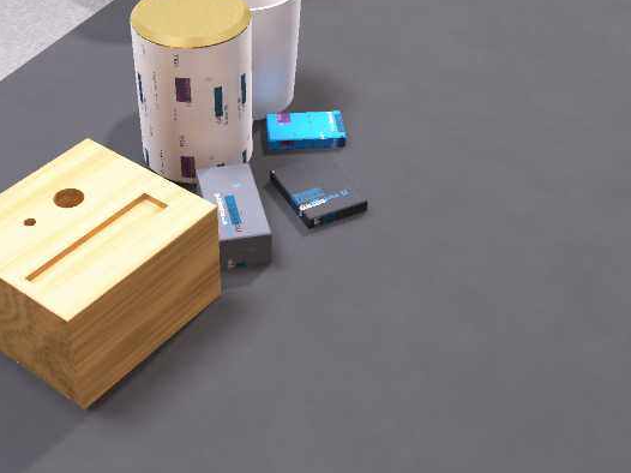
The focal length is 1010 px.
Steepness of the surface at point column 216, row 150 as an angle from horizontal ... 90 degrees
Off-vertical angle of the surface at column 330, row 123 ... 90 degrees
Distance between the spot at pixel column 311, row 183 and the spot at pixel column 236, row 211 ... 6.8 centimeters
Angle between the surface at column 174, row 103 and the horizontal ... 90 degrees
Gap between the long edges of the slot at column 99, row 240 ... 1.8 centimeters
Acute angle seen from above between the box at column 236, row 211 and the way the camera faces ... 16 degrees
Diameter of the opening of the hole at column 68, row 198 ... 1.7 centimeters
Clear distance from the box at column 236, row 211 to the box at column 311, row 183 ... 1.7 centimeters
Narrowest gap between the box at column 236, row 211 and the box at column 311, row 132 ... 4.7 centimeters
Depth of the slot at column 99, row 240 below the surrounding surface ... 0.5 centimeters
